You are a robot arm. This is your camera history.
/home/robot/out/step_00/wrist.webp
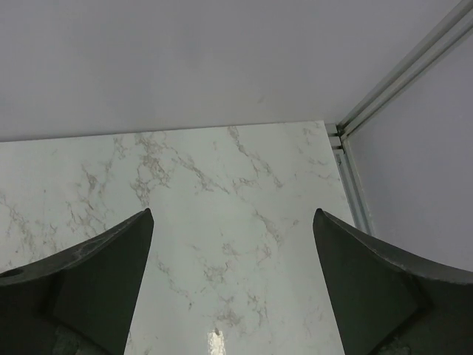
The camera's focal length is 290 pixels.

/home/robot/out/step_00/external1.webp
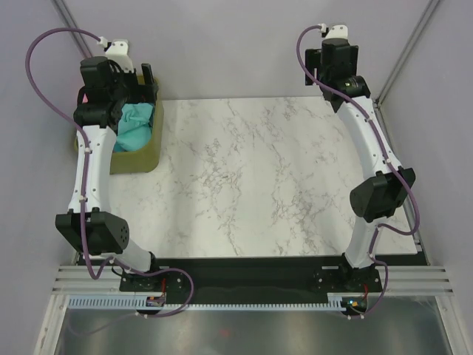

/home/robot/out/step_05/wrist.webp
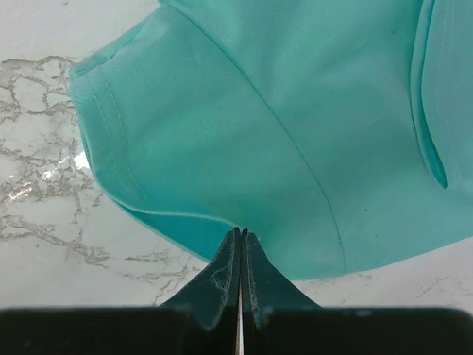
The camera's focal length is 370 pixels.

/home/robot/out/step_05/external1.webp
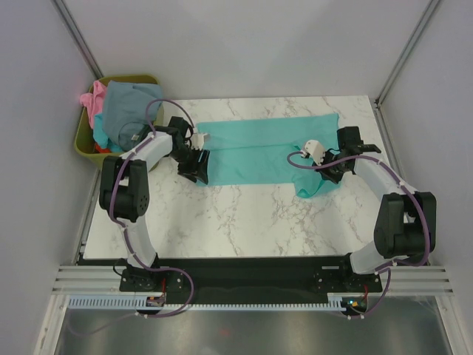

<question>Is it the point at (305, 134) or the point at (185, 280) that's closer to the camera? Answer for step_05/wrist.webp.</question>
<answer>Pretty sure it's the point at (305, 134).</answer>
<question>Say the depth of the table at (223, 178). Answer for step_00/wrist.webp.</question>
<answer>I'd estimate 51.6 cm.</answer>
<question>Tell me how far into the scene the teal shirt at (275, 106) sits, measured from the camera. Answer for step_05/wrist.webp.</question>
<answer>I'd say 19.1 cm.</answer>
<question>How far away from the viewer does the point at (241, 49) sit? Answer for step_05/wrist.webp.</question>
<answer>The depth is 17.5 cm.</answer>
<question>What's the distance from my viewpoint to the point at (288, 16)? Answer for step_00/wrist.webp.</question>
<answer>Roughly 33.4 cm.</answer>
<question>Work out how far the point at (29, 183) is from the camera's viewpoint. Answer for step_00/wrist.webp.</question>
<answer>Estimated at 45.5 cm.</answer>
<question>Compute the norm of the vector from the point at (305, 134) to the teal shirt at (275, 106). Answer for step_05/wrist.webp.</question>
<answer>My estimate is 2.3 cm.</answer>
